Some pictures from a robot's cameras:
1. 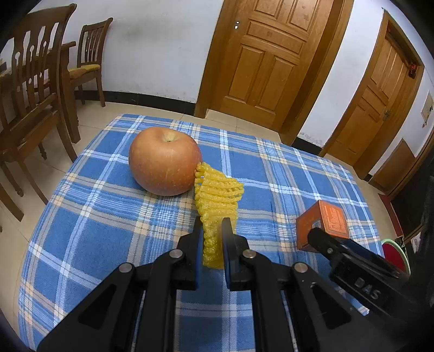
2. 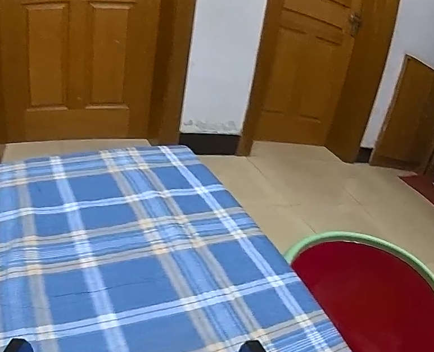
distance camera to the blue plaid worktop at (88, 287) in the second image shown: 24.9 centimeters
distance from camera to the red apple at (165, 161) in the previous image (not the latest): 13.6 centimeters
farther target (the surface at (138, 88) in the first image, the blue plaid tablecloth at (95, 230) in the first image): the surface at (138, 88) in the first image
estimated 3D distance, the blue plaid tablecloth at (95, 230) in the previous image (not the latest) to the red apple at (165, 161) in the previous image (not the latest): 9.8 centimeters
